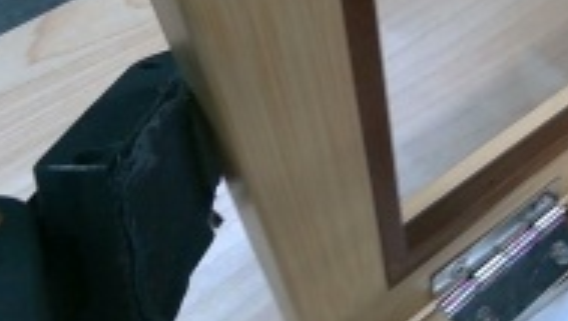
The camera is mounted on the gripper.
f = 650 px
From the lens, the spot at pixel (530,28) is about 0.255 m away.
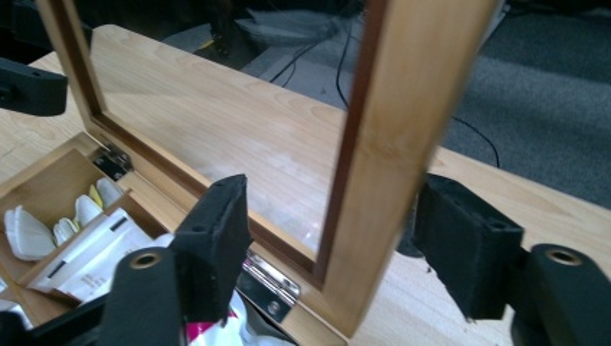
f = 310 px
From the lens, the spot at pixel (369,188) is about 0.092 m away.
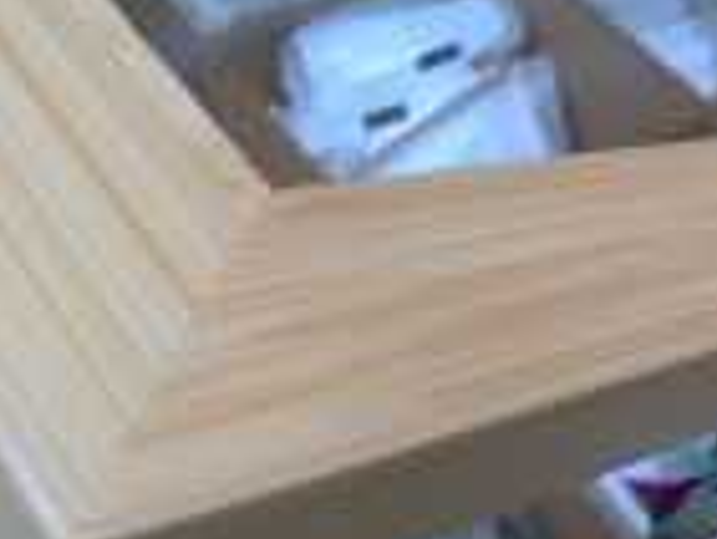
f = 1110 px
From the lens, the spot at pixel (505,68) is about 0.240 m away.
